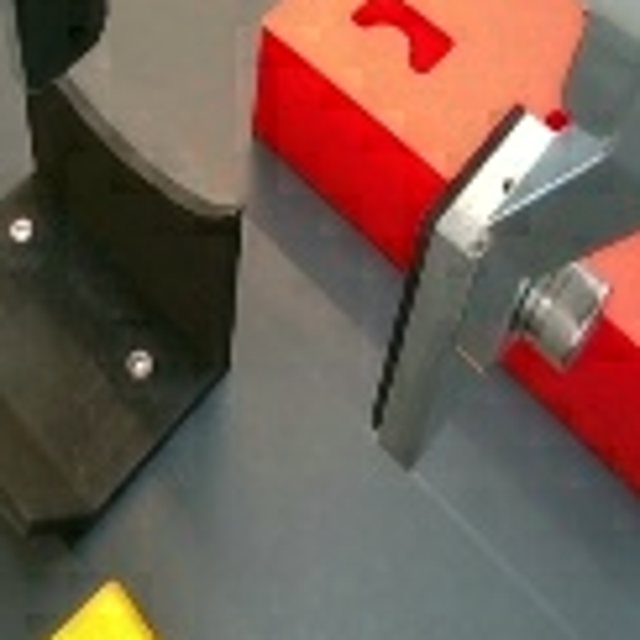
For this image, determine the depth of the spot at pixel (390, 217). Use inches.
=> ~14.6 in
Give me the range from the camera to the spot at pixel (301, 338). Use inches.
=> ~14.0 in
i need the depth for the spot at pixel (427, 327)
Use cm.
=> ~12.0 cm
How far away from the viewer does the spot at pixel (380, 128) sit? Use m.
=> ~0.351 m
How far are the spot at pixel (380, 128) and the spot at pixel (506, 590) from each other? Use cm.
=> ~14.6 cm
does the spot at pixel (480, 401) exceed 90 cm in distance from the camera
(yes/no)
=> No
